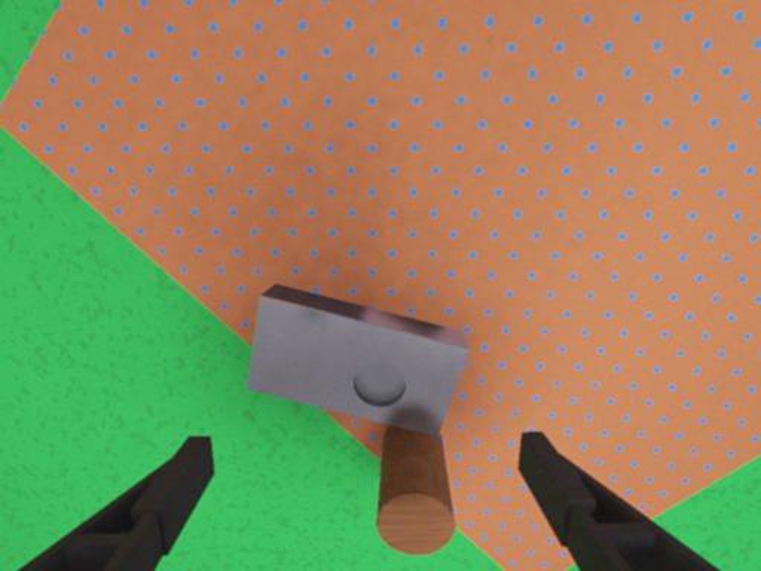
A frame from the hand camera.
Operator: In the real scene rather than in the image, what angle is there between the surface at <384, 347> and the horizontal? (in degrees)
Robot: around 0 deg
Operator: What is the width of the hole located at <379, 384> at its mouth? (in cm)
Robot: around 2.3 cm
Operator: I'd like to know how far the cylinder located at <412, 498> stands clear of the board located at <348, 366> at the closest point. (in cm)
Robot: around 0.4 cm
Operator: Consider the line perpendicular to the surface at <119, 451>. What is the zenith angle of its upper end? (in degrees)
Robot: around 0 deg
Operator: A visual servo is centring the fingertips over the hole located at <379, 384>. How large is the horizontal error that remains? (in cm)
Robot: around 1.3 cm
